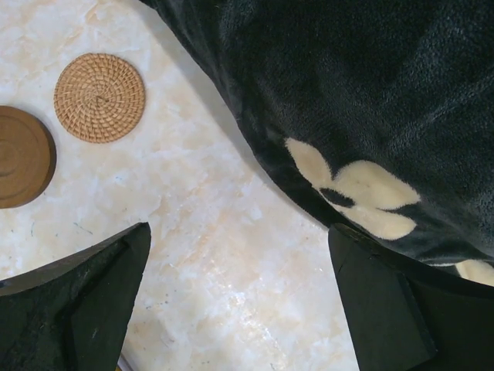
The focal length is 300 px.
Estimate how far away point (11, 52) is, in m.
0.332
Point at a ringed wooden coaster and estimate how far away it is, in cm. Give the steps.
Location: (28, 152)
Edge pixels: (28, 114), (28, 202)
Size in pixels = 202 − 114 = 88 px
True size ≈ 9.4 cm
Depth = focal length × true size / size in pixels = 300 × 9.4 / 88 = 32.0 cm
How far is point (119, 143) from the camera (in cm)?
32.6
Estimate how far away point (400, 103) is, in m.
0.124
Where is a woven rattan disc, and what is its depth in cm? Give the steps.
Location: (100, 97)
Edge pixels: (54, 98), (144, 98)
Size in pixels = 144 − 54 = 90 px
True size ≈ 9.9 cm
Depth = focal length × true size / size in pixels = 300 × 9.9 / 90 = 33.0 cm
